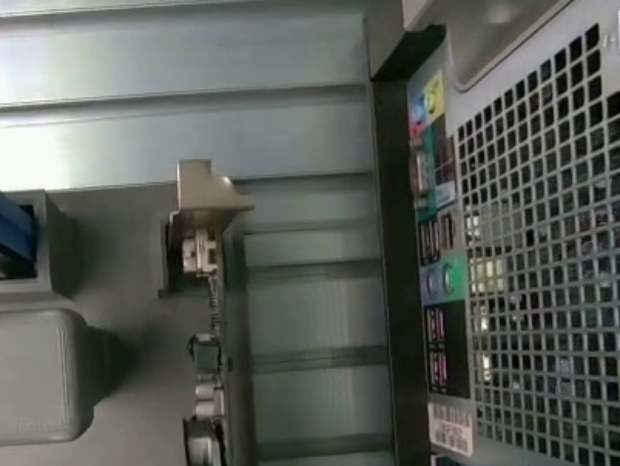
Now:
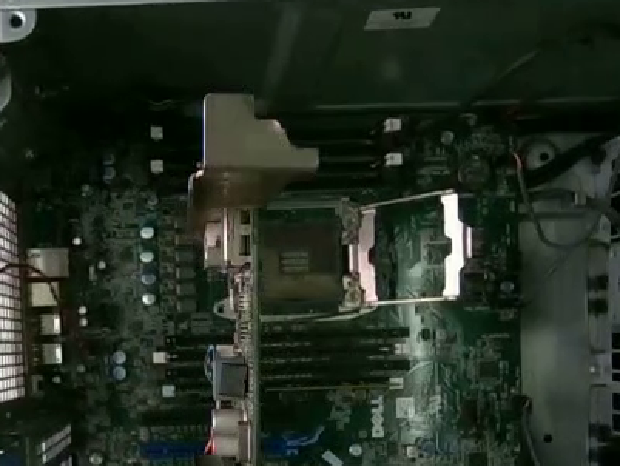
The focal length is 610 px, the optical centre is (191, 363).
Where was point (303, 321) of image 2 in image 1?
out of view
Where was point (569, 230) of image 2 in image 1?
out of view
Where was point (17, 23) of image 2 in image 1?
out of view
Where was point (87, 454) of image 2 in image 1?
out of view
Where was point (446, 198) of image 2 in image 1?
out of view
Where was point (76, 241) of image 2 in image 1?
hidden
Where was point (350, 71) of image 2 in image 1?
out of view
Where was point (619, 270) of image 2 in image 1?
out of view
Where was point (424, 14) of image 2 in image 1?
out of view
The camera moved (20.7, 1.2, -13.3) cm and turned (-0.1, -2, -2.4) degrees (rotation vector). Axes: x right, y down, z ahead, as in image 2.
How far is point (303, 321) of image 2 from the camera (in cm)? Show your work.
Match in image 1: out of view, so can't triangulate
Estimated depth ~ 38.2 cm
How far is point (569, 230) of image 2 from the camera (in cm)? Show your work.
Match in image 1: out of view, so can't triangulate
Estimated depth ~ 39.3 cm
